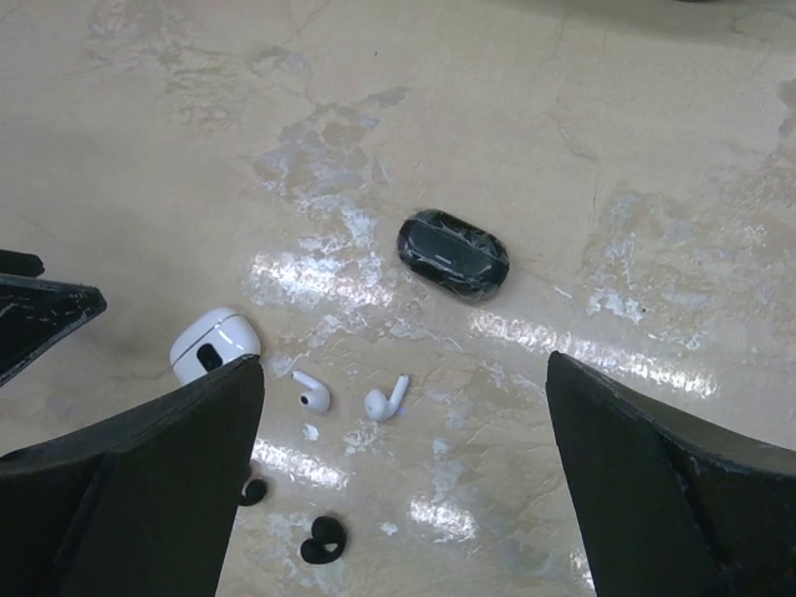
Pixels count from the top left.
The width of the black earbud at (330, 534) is 2 centimetres.
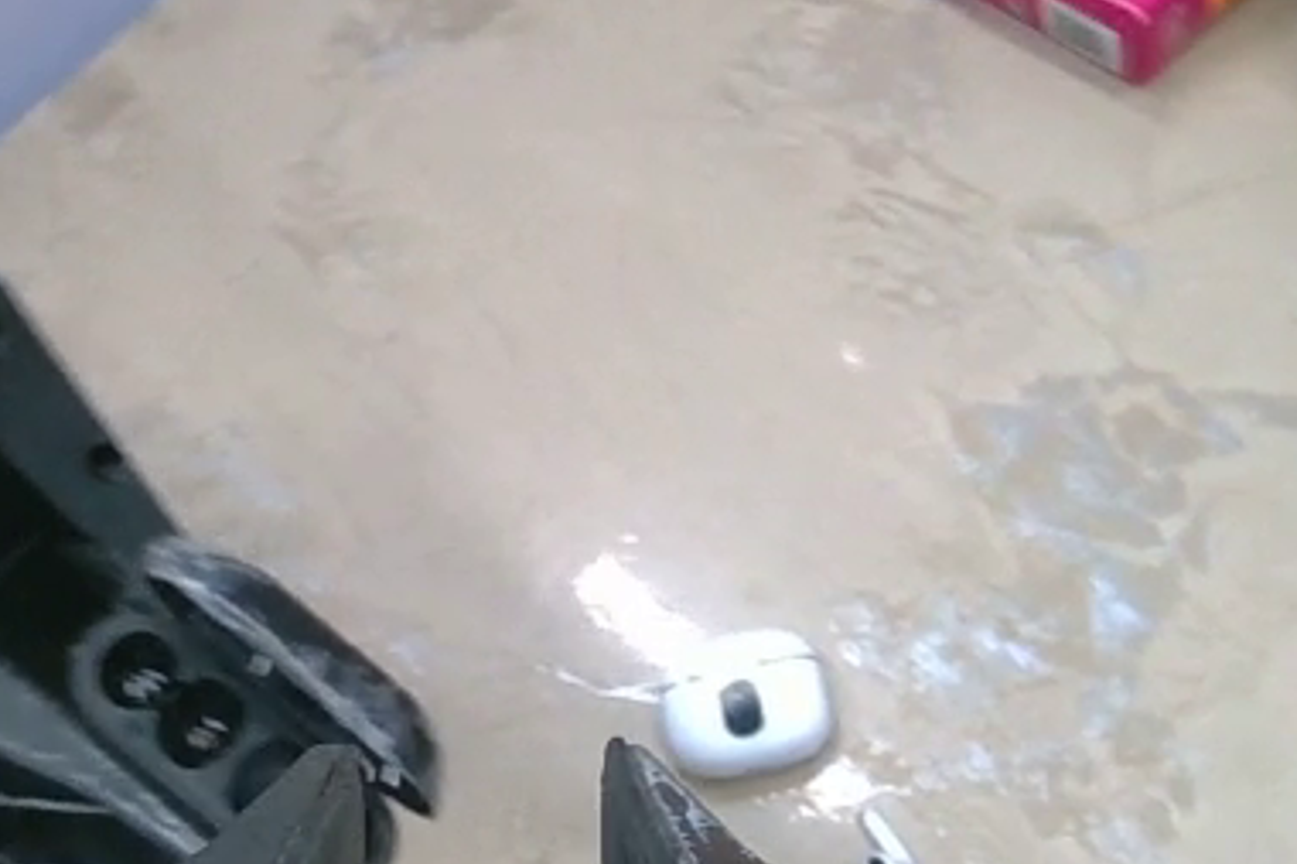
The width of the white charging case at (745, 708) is 5 centimetres.
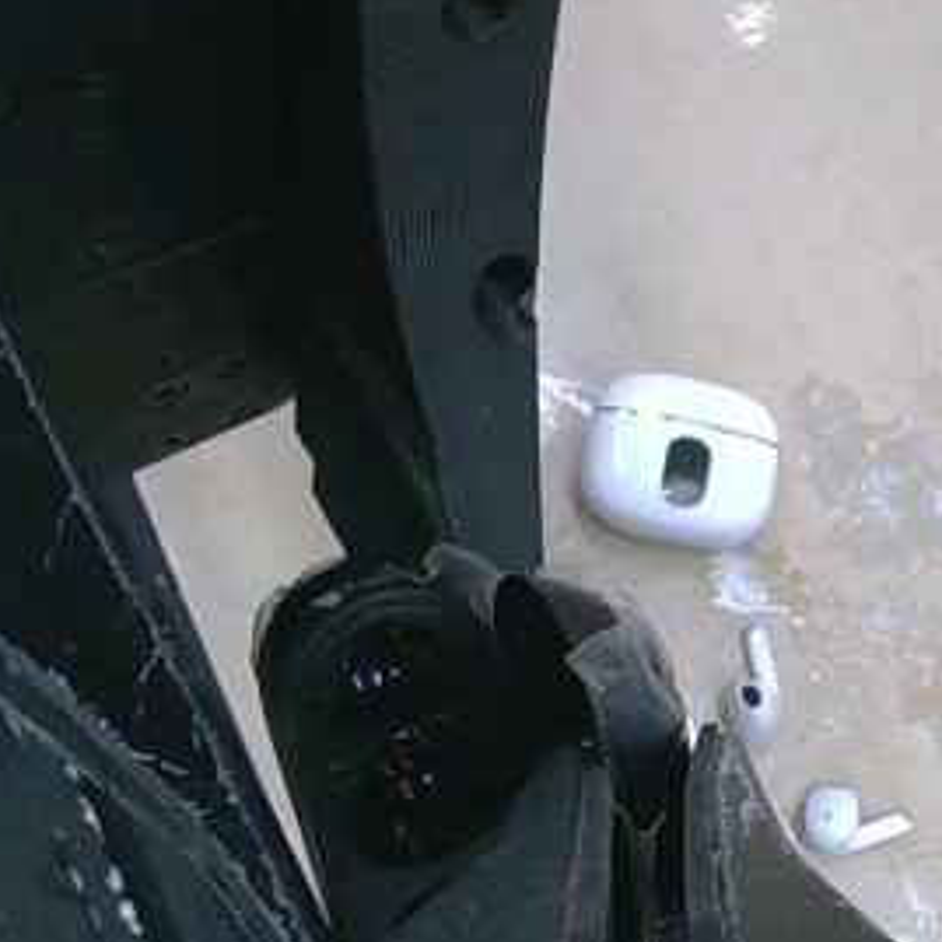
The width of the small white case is 5 centimetres.
